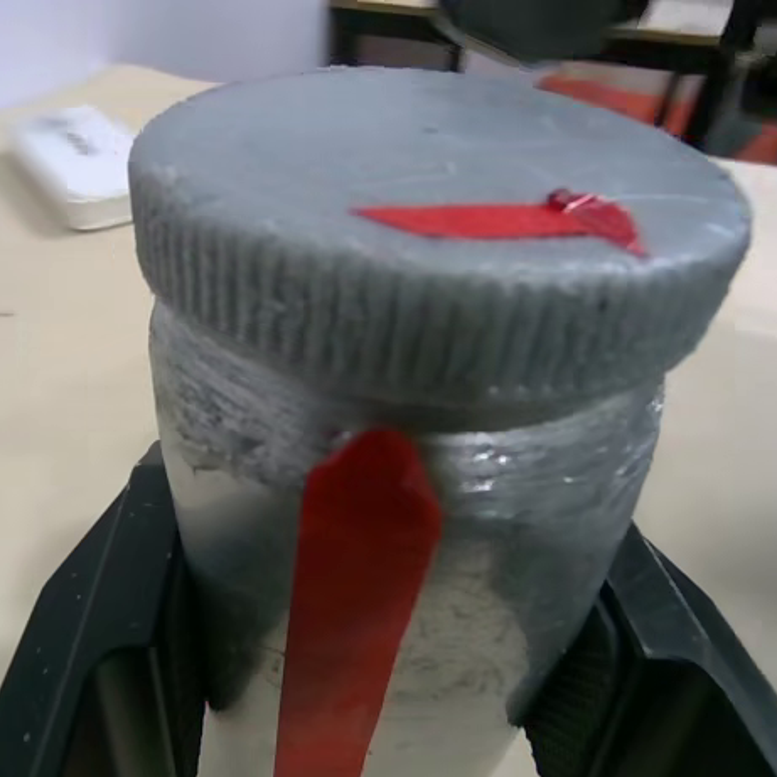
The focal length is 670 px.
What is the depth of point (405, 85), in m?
0.071
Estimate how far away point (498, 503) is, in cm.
5.3
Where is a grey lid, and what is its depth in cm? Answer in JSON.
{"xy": [417, 321], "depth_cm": 5.0}
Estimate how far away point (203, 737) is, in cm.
7.6
